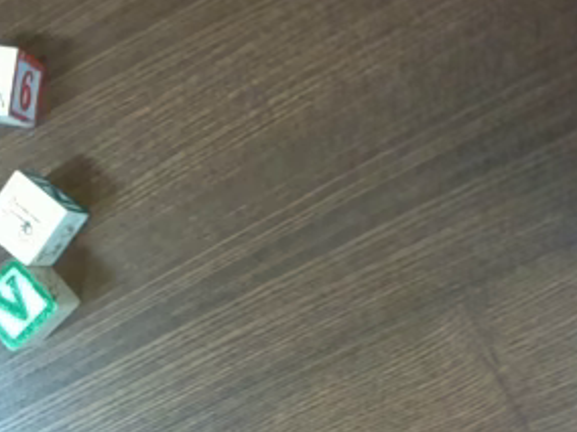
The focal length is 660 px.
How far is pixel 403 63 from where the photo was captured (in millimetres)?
295

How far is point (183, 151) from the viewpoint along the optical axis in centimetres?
29.5

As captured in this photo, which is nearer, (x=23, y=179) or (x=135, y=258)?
(x=23, y=179)

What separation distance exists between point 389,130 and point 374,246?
0.049 meters

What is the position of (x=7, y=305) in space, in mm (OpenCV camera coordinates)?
(-119, 38, 263)

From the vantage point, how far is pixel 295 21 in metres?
0.297

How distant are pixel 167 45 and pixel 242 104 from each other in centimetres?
4.4

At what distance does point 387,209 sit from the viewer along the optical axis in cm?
29.1

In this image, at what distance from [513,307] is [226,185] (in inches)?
5.09

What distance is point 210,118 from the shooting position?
29.6 cm

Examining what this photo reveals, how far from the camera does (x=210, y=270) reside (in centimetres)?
29.2

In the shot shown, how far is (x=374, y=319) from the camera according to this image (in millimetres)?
289

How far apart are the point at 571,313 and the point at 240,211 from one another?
0.141 meters

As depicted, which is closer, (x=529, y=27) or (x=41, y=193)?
(x=41, y=193)

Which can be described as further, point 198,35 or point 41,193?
point 198,35

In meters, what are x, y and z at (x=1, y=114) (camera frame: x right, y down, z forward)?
(-0.122, -0.044, 0.267)

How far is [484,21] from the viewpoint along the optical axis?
29.5cm

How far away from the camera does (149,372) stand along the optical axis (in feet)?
0.951

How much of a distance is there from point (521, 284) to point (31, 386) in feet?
0.721

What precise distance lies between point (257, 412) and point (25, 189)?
0.140 metres

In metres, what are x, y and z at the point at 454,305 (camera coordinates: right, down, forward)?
(0.067, 0.038, 0.288)
